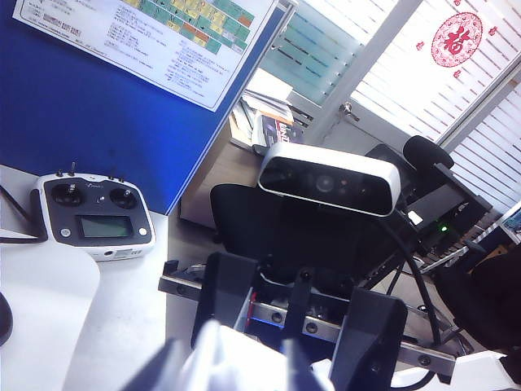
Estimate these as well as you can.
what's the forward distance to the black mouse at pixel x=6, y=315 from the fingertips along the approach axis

19.8 centimetres.

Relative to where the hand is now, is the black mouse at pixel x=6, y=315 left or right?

Left.

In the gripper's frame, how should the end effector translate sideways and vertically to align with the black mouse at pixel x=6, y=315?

25.3 centimetres to the left, 20.3 centimetres down.

